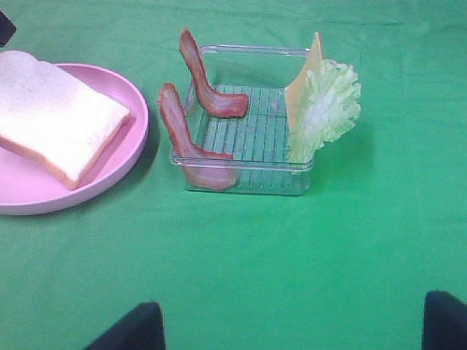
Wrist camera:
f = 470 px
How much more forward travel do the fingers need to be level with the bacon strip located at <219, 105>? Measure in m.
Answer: 0.440 m more.
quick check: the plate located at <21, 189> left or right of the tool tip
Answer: Left, as far as I can tell.
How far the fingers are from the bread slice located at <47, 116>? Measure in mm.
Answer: Roughly 447 mm.
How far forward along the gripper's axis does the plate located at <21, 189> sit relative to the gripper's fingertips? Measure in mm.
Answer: Looks like 325 mm.
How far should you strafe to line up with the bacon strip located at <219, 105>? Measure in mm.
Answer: 67 mm left to line up with the bacon strip located at <219, 105>.
